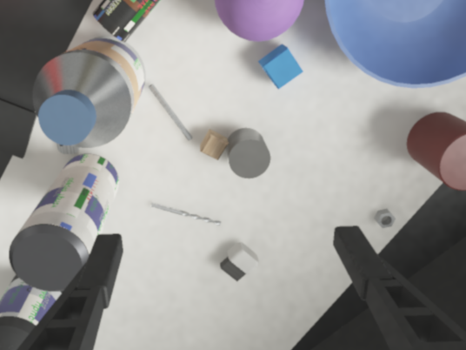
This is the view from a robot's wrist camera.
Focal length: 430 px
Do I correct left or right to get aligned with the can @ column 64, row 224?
left
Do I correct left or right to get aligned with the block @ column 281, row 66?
right
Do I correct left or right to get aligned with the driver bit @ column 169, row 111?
left
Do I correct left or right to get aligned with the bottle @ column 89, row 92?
left
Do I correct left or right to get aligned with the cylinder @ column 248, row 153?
right
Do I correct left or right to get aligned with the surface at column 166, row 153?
left
